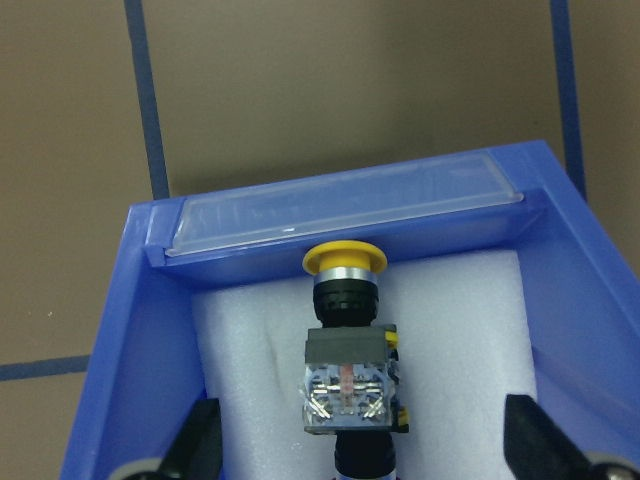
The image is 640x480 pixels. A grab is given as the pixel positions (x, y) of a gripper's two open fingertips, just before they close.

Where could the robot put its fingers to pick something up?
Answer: [[281, 379], [413, 367]]

